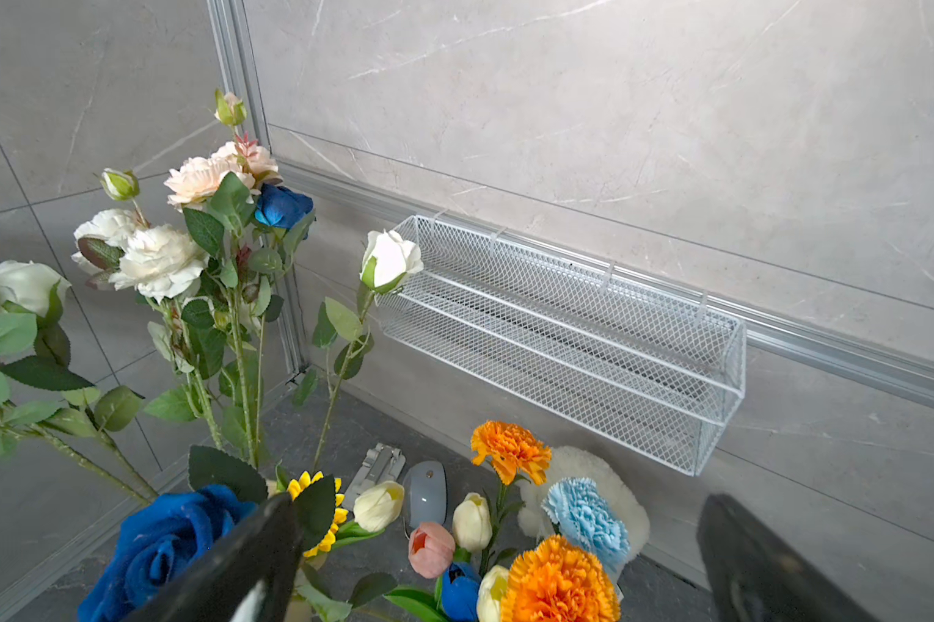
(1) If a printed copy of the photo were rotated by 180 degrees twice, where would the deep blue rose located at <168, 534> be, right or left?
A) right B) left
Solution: B) left
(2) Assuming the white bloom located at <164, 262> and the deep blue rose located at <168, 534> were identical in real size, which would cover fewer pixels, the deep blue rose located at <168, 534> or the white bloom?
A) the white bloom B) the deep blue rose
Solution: A) the white bloom
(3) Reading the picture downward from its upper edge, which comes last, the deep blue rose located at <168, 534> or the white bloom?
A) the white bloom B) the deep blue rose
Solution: B) the deep blue rose
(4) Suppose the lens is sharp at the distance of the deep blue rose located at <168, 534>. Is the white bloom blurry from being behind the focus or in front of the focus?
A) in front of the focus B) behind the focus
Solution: B) behind the focus
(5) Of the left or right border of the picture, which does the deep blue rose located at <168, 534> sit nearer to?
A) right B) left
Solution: B) left
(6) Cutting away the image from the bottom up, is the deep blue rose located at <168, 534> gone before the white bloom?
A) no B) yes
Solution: B) yes
